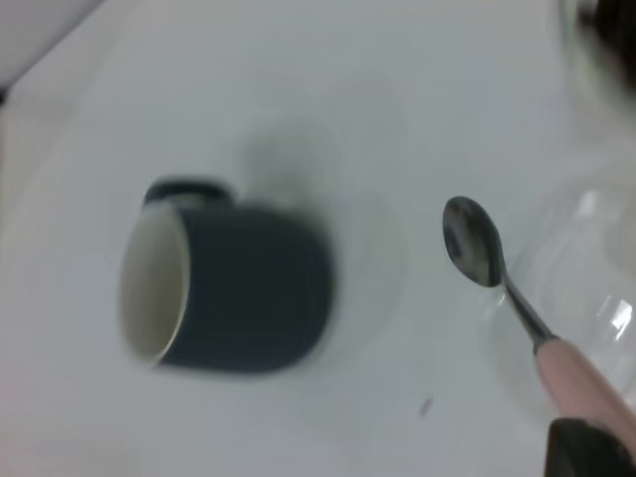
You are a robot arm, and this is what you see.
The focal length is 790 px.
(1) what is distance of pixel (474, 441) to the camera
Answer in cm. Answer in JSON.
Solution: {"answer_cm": 32.9}
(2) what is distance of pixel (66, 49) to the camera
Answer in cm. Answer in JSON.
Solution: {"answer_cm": 74.9}
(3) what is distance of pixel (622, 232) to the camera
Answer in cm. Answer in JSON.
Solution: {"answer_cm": 28.4}
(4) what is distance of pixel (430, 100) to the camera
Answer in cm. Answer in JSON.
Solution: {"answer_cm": 36.5}
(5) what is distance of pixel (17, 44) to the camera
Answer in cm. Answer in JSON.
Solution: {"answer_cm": 77.7}
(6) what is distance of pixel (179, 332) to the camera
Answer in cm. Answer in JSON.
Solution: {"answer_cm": 35.8}
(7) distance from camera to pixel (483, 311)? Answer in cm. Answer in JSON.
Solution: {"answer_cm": 33.1}
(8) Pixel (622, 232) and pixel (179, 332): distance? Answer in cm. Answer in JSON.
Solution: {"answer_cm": 19.3}
